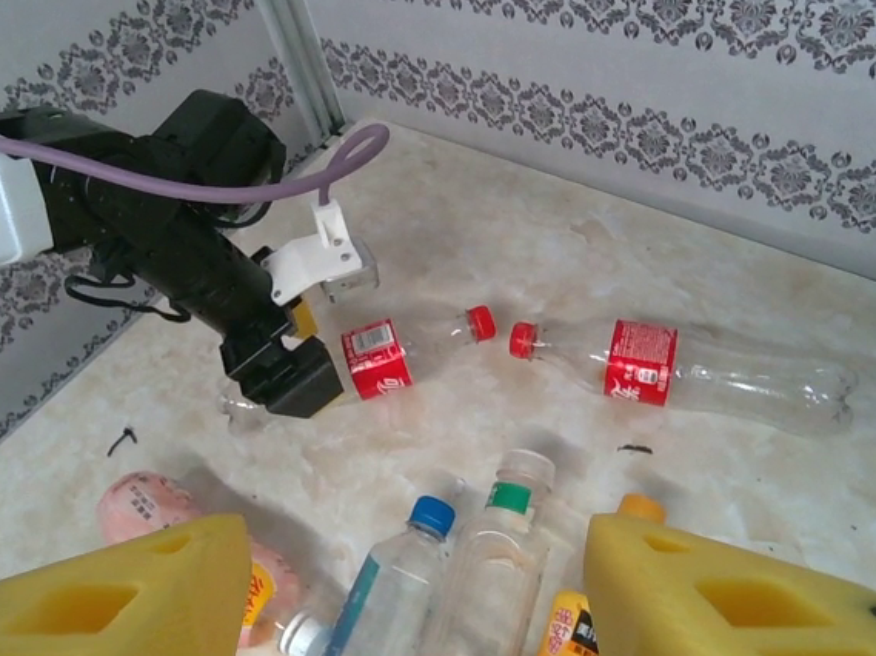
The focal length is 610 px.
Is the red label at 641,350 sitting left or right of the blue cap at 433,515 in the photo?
Right
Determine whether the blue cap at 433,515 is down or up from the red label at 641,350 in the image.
Down
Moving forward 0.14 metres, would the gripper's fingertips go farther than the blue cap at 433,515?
No
